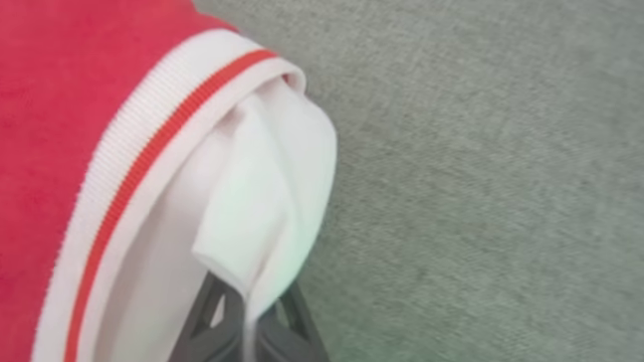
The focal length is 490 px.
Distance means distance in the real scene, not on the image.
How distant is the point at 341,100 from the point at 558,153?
5.9 cm

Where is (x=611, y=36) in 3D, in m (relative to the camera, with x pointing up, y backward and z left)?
(0.043, -0.161, -0.086)

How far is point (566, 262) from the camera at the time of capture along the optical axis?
5.22 inches

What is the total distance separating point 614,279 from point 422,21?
0.086 meters

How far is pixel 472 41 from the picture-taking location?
0.508 feet

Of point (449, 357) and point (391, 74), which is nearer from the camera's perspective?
point (449, 357)

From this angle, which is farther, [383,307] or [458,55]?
[458,55]

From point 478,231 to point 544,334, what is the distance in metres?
0.028

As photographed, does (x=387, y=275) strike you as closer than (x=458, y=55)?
Yes

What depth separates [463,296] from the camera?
0.127 meters

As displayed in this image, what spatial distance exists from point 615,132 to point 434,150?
0.050m

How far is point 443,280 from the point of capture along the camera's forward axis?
12.8cm

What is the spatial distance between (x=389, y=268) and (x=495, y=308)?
0.086ft

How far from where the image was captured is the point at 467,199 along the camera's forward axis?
136 mm

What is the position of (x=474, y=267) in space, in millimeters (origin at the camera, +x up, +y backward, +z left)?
(-21, -130, -37)

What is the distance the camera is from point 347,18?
154mm

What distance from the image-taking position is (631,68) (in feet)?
0.515

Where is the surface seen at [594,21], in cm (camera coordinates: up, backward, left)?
(4.8, -16.2, -8.2)

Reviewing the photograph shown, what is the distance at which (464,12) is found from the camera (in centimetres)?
15.9

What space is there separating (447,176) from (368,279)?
0.035m

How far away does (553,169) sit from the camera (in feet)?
0.464
